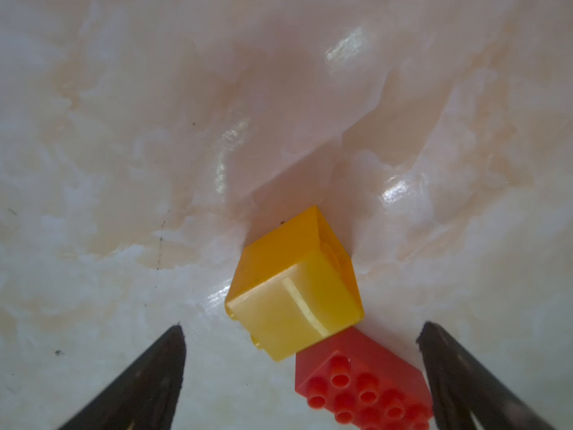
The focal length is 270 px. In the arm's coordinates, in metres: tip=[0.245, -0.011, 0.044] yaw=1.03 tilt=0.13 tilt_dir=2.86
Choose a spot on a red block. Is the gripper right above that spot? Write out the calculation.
Red block: pixel (354, 380)
Spot straight below the gripper: (299, 326)
Offset right in the picture ≈ 0.024 m
Offset up in the picture ≈ -0.043 m
Picture right, in the arm's axes = (cos(yaw), sin(yaw)) = (cos(1.03), sin(1.03)) = (0.515, 0.857)
Picture up, in the arm's axes = (-sin(yaw), cos(yaw)) = (-0.857, 0.515)
Move = offset right × picture right + offset up × picture up = 0.024 × (0.515, 0.857) + (-0.043) × (-0.857, 0.515) = (0.049, -0.002) m
Target = tip + move = (0.245, -0.011) + (0.049, -0.002) = (0.294, -0.013) m
Distance to move = √(0.049² + (-0.002)²) = 0.049 m
Lined up (within 0.02 m)? 0.049 ≥ 0.02, so no
